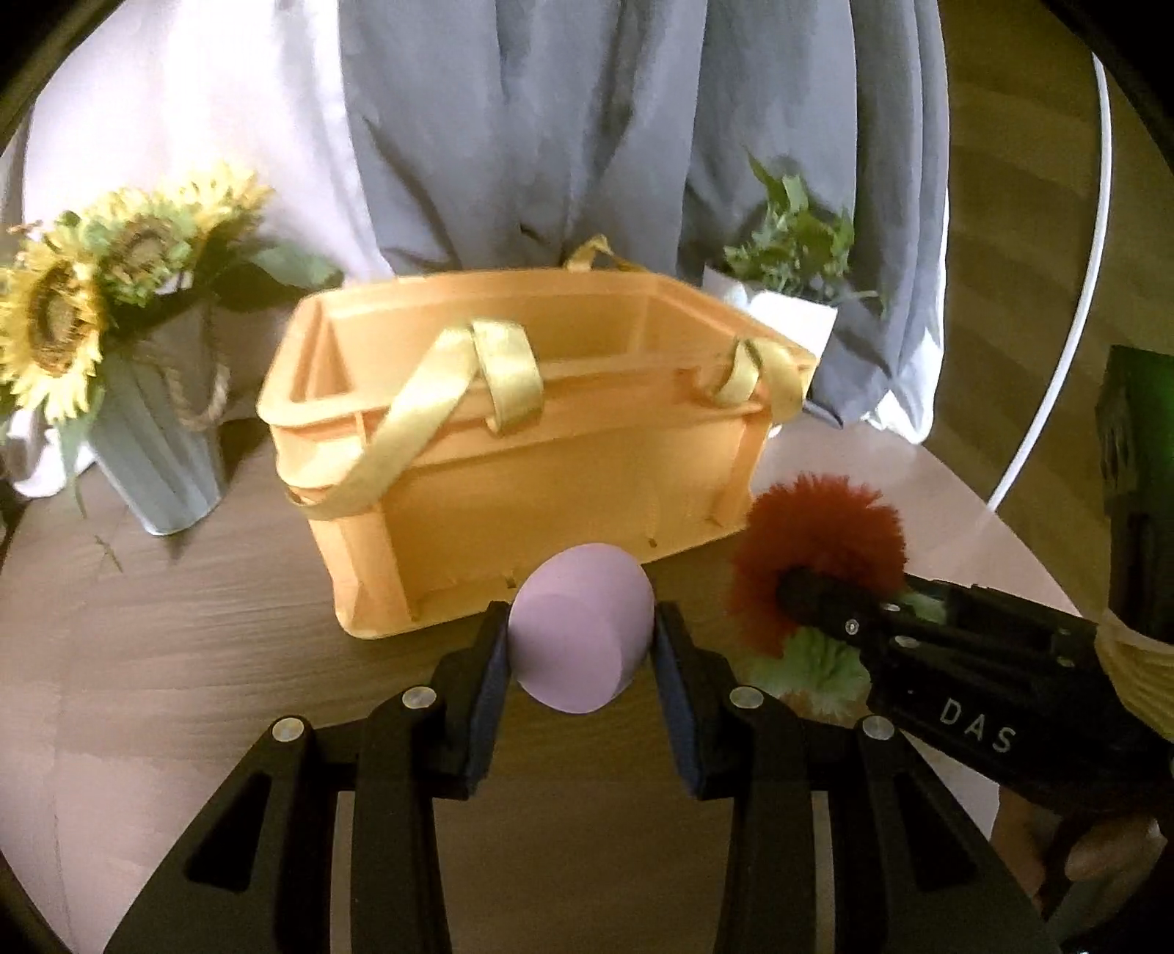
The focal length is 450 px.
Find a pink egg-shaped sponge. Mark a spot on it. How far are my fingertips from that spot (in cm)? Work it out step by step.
Where the fingertips would meet: at (581, 616), depth ≈ 13.1 cm
Pink egg-shaped sponge: at (580, 617), depth ≈ 9.7 cm
Forward = object depth - fingertip depth = 9.7 - 13.1 = -3.4 cm
Right of the fingertips ≈ 0.0 cm
Down from the fingertips ≈ -0.9 cm
Total distance = √(forward² + right² + down²) = √((-3.4)² + 0.0² + (-0.9)²) = 3.5 cm
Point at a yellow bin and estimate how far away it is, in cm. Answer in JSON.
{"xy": [633, 459], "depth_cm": 23.2}
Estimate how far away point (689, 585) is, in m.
0.278
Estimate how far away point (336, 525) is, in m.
0.185
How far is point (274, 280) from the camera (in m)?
0.268
